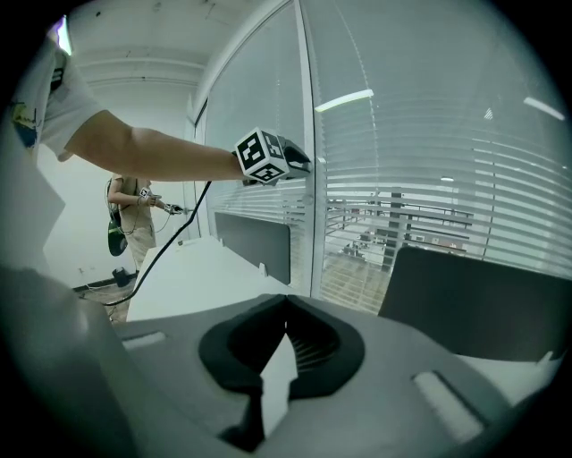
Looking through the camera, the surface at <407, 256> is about 8.2 inches away.
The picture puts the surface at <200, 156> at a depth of 8.2 inches.
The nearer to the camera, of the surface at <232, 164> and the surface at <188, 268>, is the surface at <232, 164>.
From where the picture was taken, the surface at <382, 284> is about 10.9 inches away.
